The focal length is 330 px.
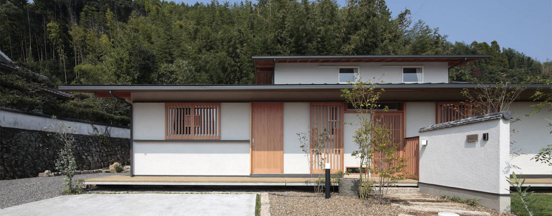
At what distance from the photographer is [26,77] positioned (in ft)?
45.3

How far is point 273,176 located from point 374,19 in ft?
43.4

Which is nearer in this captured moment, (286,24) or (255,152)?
(255,152)

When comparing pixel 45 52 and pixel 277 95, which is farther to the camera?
pixel 45 52

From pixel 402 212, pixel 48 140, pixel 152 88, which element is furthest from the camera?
pixel 48 140

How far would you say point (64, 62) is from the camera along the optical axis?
24594mm

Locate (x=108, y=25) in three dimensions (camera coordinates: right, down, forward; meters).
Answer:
(-14.15, -6.94, 28.03)

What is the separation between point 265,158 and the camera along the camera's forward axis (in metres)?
8.19

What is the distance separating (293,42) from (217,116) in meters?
9.73

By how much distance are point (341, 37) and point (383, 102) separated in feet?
32.6

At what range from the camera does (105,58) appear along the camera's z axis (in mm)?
21484

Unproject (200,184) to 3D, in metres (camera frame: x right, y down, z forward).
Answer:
(-1.63, 1.66, 7.21)

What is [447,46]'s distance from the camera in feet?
93.4

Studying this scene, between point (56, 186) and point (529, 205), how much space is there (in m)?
9.31

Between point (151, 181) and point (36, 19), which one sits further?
point (36, 19)

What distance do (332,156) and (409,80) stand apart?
417 cm

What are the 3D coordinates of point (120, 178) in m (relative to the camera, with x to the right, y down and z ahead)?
(-3.51, 1.59, 7.48)

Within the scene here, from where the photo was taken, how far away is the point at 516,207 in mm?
4859

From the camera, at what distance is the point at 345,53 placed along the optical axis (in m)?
16.7

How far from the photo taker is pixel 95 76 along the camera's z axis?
21484 millimetres

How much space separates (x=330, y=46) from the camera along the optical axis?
17500 millimetres

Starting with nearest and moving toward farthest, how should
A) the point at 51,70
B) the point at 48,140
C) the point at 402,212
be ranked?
the point at 402,212
the point at 48,140
the point at 51,70

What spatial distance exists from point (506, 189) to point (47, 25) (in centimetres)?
2960
